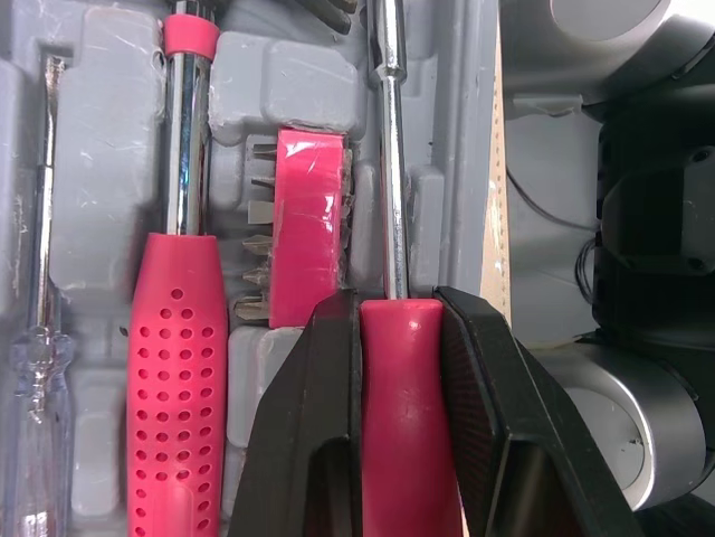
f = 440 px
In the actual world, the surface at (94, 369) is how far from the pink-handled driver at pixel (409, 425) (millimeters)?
Roughly 74 millimeters.
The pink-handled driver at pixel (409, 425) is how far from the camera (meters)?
Roughly 0.080 meters.
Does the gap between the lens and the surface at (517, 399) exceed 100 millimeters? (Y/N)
N.
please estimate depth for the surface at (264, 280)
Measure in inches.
Roughly 4.0 inches.
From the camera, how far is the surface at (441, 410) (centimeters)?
Roughly 8.2 centimeters.
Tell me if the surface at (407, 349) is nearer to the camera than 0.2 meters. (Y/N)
Y.
